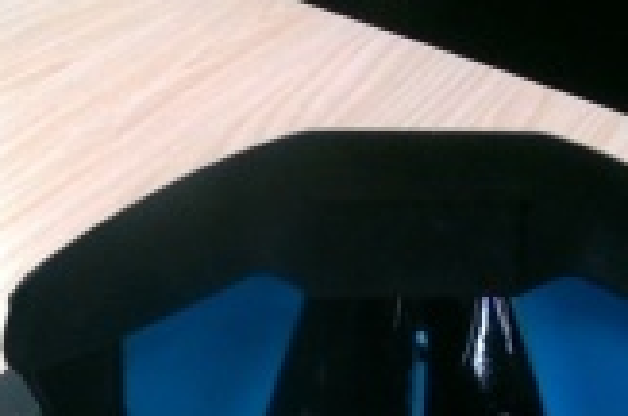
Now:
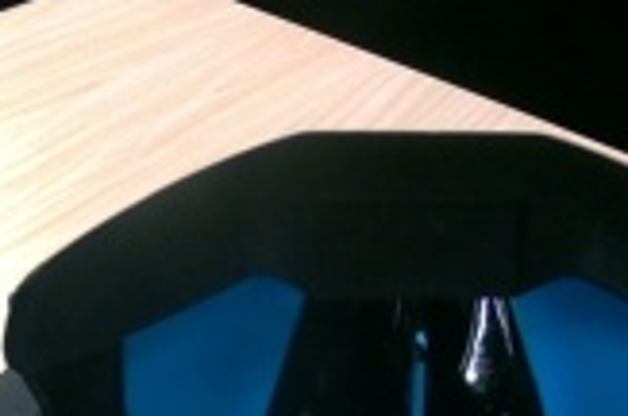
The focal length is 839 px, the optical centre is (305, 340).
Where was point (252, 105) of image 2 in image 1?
[225, 79]
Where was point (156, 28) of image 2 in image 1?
[123, 2]
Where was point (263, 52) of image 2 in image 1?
[236, 21]
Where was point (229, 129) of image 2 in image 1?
[202, 105]
